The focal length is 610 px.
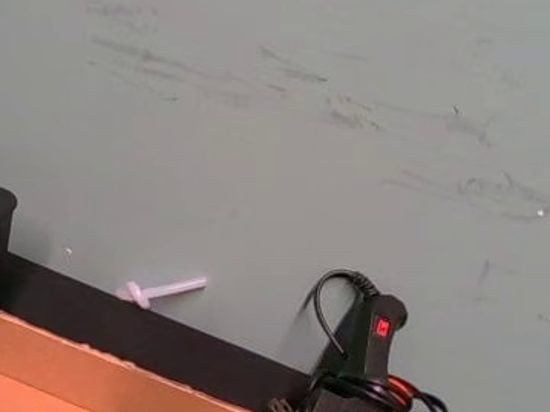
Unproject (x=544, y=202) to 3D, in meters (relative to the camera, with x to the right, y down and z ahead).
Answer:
(0.145, -0.001, 0.345)

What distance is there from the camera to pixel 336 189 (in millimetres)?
363

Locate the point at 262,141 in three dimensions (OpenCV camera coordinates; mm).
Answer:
(-8, -37, 360)

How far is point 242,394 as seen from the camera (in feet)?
1.187

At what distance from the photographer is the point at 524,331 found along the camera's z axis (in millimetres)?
375

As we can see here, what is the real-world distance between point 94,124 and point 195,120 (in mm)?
67

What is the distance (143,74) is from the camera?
0.357m

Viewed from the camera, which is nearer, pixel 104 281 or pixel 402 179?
pixel 402 179

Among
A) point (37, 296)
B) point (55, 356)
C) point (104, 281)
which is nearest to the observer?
point (55, 356)

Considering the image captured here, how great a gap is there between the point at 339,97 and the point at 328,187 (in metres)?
0.053

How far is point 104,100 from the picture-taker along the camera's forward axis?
36.8 cm

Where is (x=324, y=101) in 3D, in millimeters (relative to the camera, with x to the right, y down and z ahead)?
(26, -57, 346)

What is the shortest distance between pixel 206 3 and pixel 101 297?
0.658 ft

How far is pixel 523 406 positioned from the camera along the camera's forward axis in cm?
39.3

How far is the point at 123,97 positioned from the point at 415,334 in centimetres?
23.4

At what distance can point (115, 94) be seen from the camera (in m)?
0.365

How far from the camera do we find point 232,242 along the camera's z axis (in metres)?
0.387

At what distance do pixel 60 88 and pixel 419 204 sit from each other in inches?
8.91

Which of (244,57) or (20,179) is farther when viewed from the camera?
(20,179)

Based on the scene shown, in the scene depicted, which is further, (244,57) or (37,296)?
(37,296)

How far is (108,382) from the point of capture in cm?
30.0

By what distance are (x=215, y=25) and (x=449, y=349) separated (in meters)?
0.243

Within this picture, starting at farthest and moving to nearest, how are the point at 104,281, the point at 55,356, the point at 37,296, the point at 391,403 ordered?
1. the point at 104,281
2. the point at 37,296
3. the point at 391,403
4. the point at 55,356
